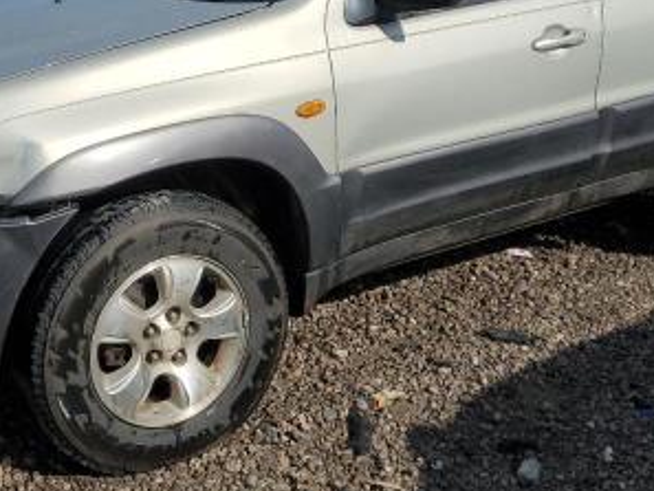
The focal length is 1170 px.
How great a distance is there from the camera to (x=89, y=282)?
2948 millimetres

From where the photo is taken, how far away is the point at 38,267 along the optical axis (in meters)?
2.96

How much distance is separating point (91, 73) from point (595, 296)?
232 centimetres

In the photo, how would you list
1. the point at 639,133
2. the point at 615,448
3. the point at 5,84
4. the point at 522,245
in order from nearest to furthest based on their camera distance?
the point at 5,84
the point at 615,448
the point at 639,133
the point at 522,245

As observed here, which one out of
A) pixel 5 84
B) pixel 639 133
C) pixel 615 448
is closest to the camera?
pixel 5 84

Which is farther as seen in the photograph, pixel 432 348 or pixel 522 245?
pixel 522 245

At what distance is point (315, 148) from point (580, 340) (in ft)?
4.44

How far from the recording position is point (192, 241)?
3096 millimetres

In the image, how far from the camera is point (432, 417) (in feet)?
11.8

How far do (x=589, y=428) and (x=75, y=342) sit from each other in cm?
156

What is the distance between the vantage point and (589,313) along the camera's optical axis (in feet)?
14.2

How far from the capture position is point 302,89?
3.25 meters

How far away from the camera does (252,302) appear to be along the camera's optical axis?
10.7 ft

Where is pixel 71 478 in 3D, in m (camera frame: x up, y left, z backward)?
(-0.64, 0.70, -3.27)

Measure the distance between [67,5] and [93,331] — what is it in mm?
1057

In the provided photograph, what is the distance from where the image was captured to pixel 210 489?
3238 millimetres

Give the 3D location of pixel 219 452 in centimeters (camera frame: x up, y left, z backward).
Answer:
(-59, 31, -341)

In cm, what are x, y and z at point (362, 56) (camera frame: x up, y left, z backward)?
(55, -10, -335)

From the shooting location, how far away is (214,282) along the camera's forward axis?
322cm

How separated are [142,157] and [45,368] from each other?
58 cm

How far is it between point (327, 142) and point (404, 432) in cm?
89

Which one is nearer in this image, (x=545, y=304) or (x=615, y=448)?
(x=615, y=448)

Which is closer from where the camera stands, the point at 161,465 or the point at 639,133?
the point at 161,465
